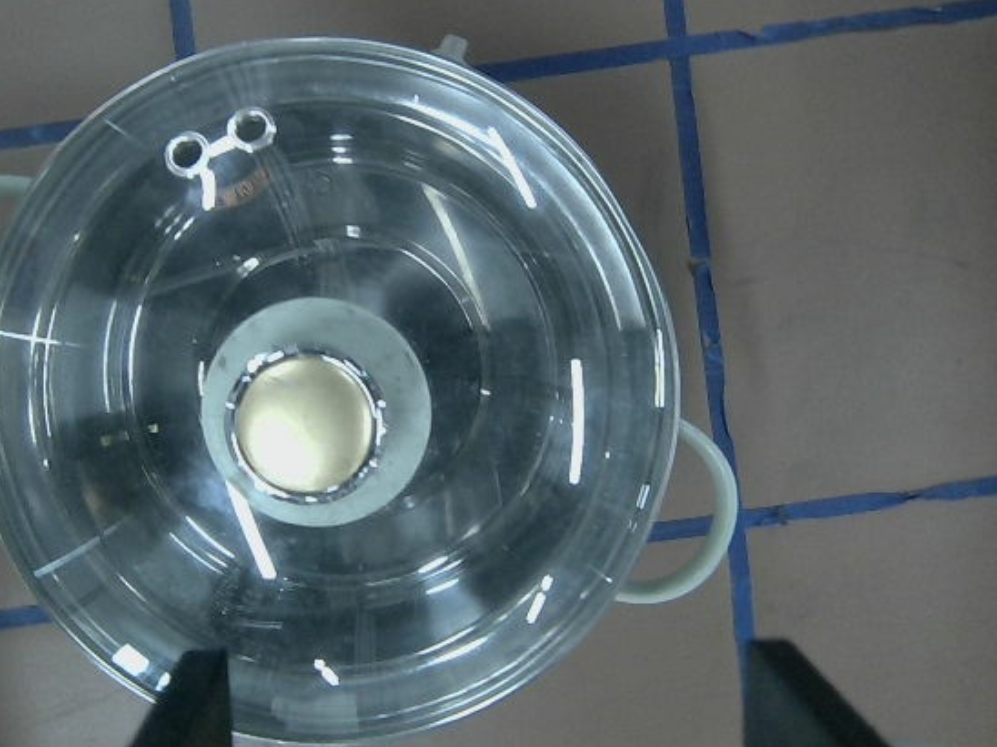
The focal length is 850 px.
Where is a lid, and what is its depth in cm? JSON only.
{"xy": [324, 364], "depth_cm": 23.0}
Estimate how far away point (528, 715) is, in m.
0.434
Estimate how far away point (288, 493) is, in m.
0.232
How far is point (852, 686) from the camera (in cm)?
43.3
